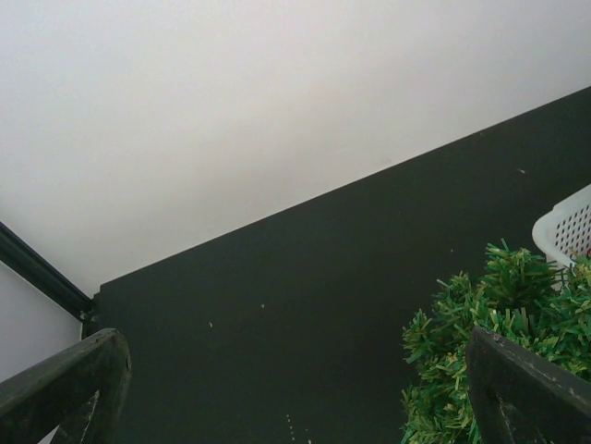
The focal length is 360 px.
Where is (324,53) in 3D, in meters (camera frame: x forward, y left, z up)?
(0.536, -0.042, 0.255)

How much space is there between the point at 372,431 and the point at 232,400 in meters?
0.184

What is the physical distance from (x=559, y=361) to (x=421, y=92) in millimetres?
536

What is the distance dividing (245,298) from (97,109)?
0.345 meters

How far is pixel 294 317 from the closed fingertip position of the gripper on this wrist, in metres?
0.459

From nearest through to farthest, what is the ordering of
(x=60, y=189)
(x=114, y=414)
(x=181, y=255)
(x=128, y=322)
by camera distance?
(x=114, y=414)
(x=60, y=189)
(x=128, y=322)
(x=181, y=255)

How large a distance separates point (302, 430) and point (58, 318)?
460mm

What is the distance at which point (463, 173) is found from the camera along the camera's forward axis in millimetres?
673

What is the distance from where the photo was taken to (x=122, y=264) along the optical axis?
0.661 m

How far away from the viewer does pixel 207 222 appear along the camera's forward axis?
0.664 meters

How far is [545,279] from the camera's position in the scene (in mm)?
262

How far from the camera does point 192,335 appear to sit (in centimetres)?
55.8

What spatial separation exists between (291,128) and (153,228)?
296 millimetres

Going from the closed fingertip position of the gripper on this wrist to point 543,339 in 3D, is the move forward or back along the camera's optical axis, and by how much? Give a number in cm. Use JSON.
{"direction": "forward", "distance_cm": 11.8}

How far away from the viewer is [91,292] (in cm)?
67.7

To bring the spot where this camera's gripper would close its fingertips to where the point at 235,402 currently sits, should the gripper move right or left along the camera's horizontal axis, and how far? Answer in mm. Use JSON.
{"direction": "left", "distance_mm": 81}

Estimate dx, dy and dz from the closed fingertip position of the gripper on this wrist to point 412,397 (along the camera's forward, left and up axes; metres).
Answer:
(0.177, -0.087, -0.097)

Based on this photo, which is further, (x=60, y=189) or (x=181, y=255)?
(x=181, y=255)

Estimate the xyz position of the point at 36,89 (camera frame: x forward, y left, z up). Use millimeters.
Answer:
(444, 323, 168)

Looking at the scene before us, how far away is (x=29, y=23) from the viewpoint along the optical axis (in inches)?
15.89

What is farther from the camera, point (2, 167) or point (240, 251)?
point (240, 251)

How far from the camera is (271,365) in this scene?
19.62 inches

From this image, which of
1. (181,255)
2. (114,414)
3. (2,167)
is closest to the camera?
(114,414)

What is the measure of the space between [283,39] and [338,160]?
24.0 centimetres

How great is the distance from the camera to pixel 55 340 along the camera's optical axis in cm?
58.7

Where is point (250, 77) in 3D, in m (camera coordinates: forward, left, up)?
(0.523, 0.066, 0.213)

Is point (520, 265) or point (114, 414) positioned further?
point (520, 265)
